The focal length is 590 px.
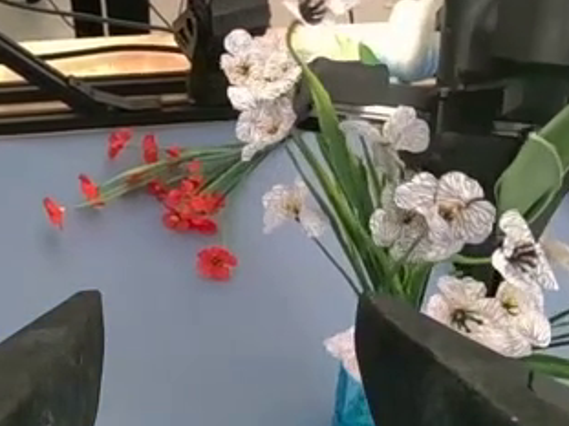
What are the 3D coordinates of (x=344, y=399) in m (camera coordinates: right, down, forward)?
(0.040, 0.129, 0.419)

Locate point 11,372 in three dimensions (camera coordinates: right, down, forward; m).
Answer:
(-0.033, 0.019, 0.066)

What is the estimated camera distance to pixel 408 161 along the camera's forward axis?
0.279m

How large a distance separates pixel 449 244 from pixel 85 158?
18.53 inches

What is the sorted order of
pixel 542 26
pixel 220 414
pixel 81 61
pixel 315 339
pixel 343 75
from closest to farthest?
1. pixel 542 26
2. pixel 343 75
3. pixel 220 414
4. pixel 315 339
5. pixel 81 61

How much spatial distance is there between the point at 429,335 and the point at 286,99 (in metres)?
0.198

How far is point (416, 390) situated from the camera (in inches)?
3.45

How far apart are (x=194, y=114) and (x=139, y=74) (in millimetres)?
91

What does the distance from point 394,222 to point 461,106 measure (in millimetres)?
57

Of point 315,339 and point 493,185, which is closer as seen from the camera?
point 493,185

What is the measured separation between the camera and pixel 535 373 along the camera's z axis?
80 mm

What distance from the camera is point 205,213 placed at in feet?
1.920

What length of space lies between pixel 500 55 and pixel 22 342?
222 millimetres

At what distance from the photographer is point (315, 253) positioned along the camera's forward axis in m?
0.586

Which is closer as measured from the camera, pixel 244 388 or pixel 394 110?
pixel 394 110

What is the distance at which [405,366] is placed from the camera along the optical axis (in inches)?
3.55

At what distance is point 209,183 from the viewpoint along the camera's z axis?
60.4cm

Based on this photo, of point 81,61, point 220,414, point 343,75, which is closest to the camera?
point 343,75

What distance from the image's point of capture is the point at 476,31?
263mm

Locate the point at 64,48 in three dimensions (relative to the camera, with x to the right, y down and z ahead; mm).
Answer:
(-282, -213, 724)

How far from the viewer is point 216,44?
61.2cm

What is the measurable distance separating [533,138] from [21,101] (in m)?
0.576

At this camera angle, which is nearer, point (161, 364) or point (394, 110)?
point (394, 110)
